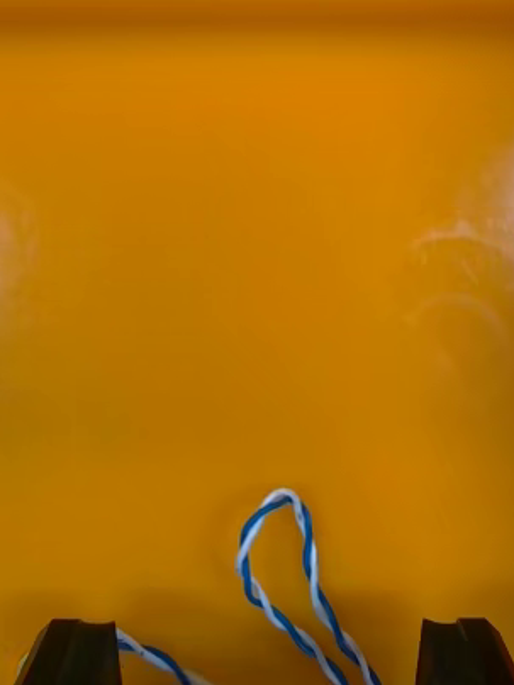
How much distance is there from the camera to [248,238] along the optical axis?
112 mm

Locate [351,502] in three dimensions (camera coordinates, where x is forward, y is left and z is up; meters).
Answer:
(0.115, -0.016, -0.027)

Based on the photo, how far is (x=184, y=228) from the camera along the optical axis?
0.367 ft

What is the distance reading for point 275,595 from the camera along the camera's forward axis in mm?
116

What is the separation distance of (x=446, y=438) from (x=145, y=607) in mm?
59

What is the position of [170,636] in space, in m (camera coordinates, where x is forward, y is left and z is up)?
(0.116, 0.015, -0.050)

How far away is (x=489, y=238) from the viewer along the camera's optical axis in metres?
0.11

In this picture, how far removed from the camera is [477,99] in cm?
11.2

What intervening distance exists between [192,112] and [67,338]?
1.70 inches

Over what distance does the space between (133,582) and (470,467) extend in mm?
61

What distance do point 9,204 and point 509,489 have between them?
3.85 inches

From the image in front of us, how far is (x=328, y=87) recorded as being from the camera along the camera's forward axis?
0.11 m

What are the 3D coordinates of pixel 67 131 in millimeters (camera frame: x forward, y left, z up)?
(110, 32, 35)

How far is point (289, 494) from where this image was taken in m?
0.11

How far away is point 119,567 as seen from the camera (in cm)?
11.5

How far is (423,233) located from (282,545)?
2.30 inches

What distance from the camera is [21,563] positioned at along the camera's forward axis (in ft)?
0.38

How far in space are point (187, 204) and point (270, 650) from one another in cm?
7.7
